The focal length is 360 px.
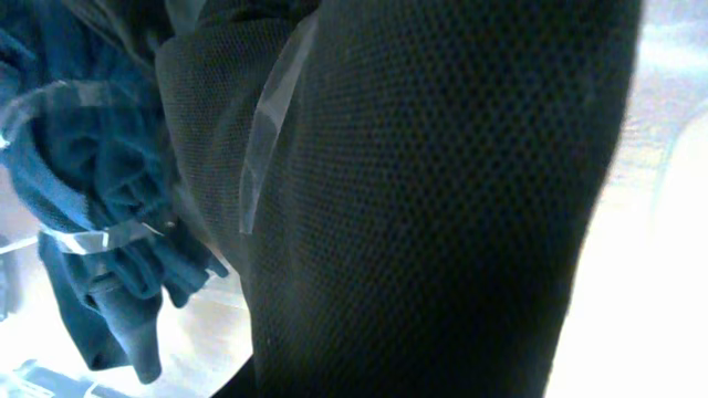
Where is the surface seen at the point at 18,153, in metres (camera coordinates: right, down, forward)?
(-0.155, -0.021, 0.166)

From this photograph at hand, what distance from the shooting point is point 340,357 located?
0.057m

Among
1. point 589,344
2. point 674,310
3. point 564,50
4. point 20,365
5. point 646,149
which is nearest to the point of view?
point 564,50

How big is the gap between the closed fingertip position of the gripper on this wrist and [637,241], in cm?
15.2

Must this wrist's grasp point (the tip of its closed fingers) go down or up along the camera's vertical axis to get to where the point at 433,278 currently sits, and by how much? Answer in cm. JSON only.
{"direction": "up", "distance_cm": 2.4}

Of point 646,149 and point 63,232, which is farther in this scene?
point 63,232

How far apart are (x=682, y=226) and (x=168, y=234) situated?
10.32 inches

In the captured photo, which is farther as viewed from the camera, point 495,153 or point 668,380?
point 668,380

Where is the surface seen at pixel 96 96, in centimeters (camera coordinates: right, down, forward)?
(-12.3, -4.9, 17.2)

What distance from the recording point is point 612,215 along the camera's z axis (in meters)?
0.165

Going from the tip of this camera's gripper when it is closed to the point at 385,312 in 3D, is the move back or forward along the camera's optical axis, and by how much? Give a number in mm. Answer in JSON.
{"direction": "back", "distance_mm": 42}

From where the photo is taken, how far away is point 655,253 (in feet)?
0.540

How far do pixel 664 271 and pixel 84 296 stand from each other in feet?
0.973

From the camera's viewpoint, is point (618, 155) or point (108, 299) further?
point (108, 299)

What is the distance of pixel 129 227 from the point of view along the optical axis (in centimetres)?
19.6

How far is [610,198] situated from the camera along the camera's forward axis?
0.163m

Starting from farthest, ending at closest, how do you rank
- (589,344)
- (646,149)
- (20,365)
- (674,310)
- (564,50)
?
(20,365) → (589,344) → (674,310) → (646,149) → (564,50)

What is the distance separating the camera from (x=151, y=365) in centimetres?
21.8

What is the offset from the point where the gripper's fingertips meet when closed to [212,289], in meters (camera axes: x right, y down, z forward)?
(-0.113, 0.040, 0.198)

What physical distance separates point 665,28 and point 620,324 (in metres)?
0.140

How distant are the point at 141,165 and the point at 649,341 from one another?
0.281 meters

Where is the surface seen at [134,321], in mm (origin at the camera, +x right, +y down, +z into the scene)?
(-126, 72, 207)

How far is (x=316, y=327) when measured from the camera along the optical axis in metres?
0.060

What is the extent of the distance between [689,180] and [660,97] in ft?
0.125

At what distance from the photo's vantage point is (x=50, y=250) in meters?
0.221

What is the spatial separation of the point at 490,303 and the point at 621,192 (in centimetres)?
15.3

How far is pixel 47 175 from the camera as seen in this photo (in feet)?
0.530
